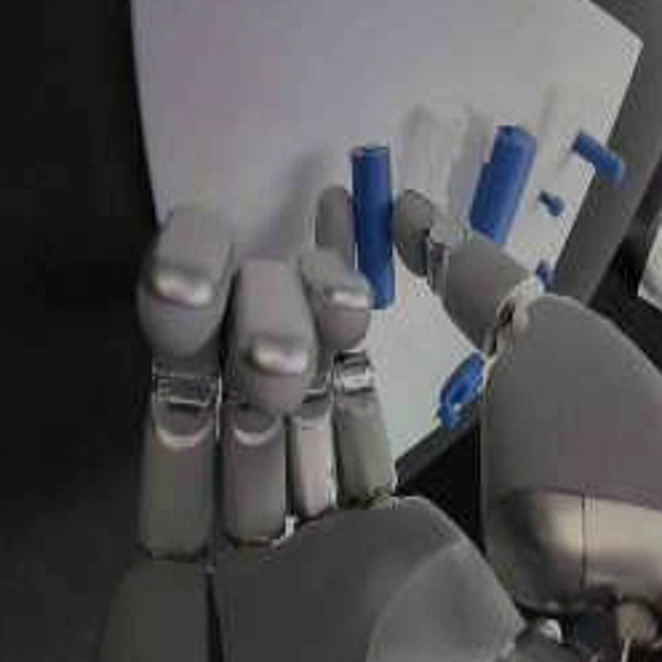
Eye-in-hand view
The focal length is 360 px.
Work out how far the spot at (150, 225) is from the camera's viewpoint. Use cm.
11.6 cm
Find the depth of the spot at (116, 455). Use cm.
16.8 cm
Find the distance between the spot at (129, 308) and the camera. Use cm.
12.9 cm
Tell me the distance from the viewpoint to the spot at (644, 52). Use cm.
21.6 cm
